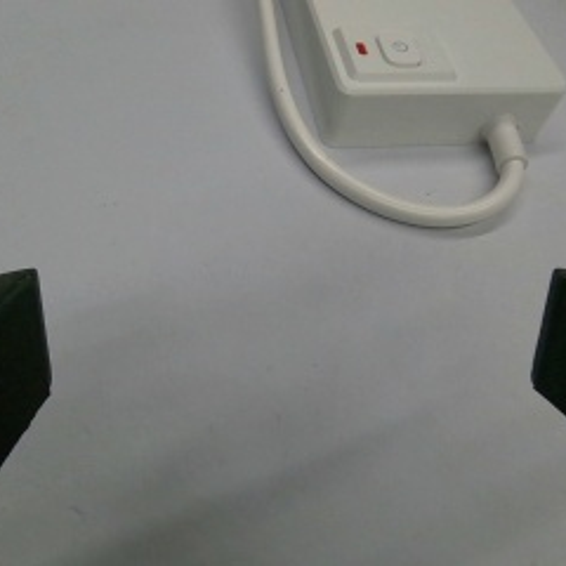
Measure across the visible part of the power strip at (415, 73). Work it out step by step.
Real span ≈ 9.2 cm
Opposite edges: (303, 73), (557, 73)
Span in the image = 557 - 303 = 254 px
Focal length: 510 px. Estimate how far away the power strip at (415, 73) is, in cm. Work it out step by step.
Depth = focal length × real span / span in the image = 510 × 9.2 / 254 = 18.5 cm
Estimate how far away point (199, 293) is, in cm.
15.1
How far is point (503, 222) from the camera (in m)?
0.176
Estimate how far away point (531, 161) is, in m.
0.193
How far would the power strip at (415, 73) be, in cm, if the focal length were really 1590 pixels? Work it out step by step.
Depth = focal length × real span / span in the image = 1590 × 9.2 / 254 = 57.6 cm
